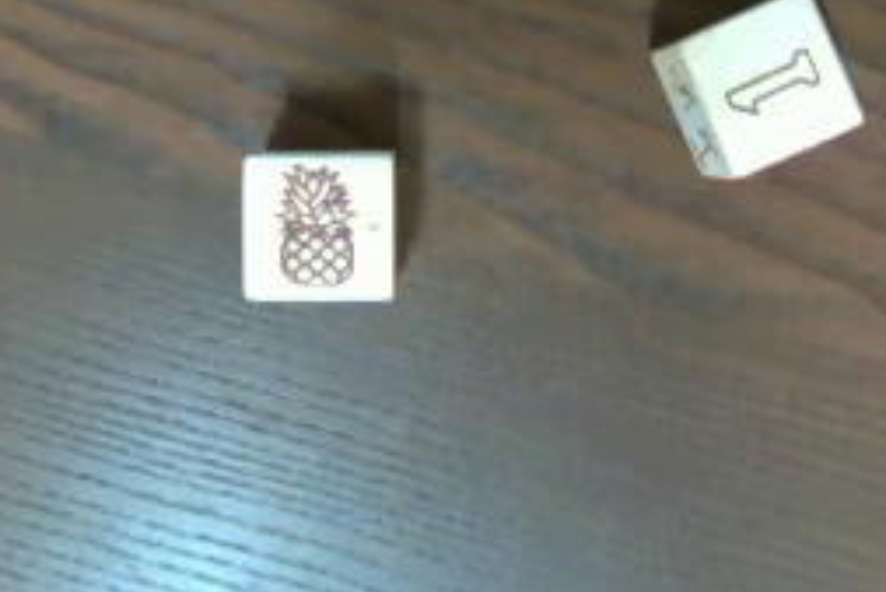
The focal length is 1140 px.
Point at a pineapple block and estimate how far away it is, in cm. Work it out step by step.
Location: (313, 197)
Endpoints: (243, 225), (393, 225)
Size in pixels = 393 - 243 = 150 px
Physical size ≈ 3.0 cm
Distance = focal length × physical size / size in pixels = 1140 × 3.0 / 150 = 22.8 cm
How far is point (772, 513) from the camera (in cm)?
25.9
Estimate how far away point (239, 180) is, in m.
0.26
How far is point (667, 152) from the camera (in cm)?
26.0
